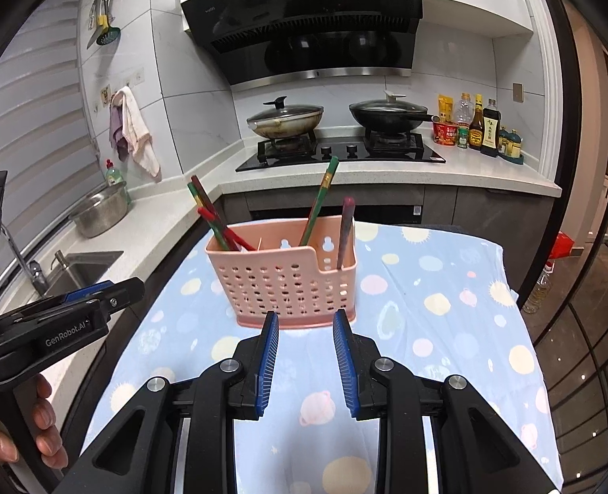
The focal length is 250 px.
(1) Distance of pixel x=355, y=88 from the lens? Reply in plain English.
Solution: From the viewpoint of this photo, pixel x=355, y=88 is 1.020 m away.
(2) the depth at pixel x=103, y=215? Reply in plain English.
Solution: From where the picture was taken, pixel x=103, y=215 is about 0.630 m away.
(3) In terms of depth, which comes first from the camera: pixel x=408, y=192 or pixel x=490, y=294? Reply in plain English.
Solution: Checking pixel x=408, y=192 against pixel x=490, y=294, the one with less depth is pixel x=490, y=294.
(4) What's the camera depth reading for pixel x=229, y=329? Reply in plain English.
Solution: Pixel x=229, y=329 is at a depth of 0.361 m.
